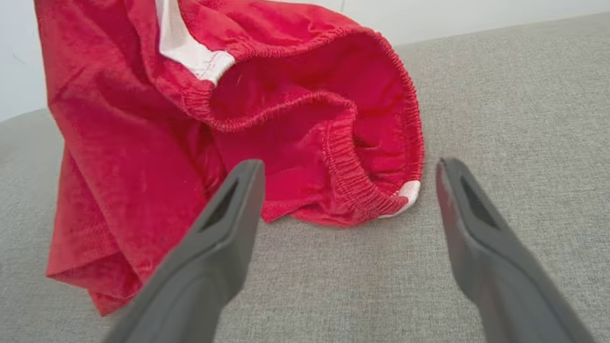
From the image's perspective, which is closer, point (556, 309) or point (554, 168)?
point (556, 309)

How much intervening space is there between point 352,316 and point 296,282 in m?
0.038

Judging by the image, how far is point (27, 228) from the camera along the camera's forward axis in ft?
1.163

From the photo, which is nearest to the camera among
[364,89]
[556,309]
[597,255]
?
[556,309]

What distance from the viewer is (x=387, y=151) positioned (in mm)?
257

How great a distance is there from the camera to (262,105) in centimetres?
24.1

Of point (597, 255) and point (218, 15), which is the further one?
point (218, 15)

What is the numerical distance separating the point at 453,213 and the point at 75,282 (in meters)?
0.218

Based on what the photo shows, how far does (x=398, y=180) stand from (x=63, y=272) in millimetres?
182

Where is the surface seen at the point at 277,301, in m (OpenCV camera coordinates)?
(-0.014, 0.067, 0.237)

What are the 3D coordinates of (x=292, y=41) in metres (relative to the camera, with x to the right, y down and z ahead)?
(-0.007, -0.074, 0.243)

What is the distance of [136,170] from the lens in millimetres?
234

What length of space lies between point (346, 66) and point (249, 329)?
150mm

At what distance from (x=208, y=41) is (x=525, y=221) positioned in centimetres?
19.3

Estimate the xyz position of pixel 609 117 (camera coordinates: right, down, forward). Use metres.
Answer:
(0.196, -0.033, 0.253)

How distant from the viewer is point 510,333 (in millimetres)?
67

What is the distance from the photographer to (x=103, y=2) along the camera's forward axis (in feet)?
0.683

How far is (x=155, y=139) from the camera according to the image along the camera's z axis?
0.238 metres

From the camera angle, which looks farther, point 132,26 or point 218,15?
point 218,15

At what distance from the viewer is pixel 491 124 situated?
281 millimetres

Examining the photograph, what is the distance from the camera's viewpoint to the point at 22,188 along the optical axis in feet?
1.338

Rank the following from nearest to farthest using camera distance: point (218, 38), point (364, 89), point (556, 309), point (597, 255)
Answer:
1. point (556, 309)
2. point (597, 255)
3. point (218, 38)
4. point (364, 89)

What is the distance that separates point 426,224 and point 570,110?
136 mm
